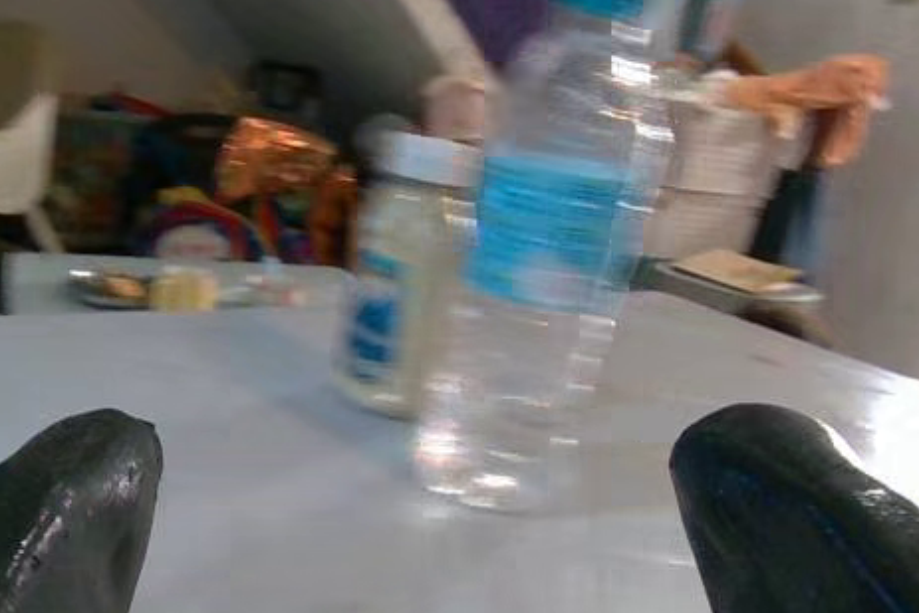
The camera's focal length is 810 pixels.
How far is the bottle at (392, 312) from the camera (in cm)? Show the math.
Actual size ~ 13.1 cm
Edges: (371, 409), (431, 140)
Size in pixels = sqrt((431 - 371)**2 + (409 - 140)**2) = 276 px
Depth = focal length * actual size / size in pixels = 810 * 13.1 / 276 = 38.4 cm
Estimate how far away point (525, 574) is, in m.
0.30
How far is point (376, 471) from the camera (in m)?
0.36
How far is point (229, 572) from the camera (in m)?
0.28
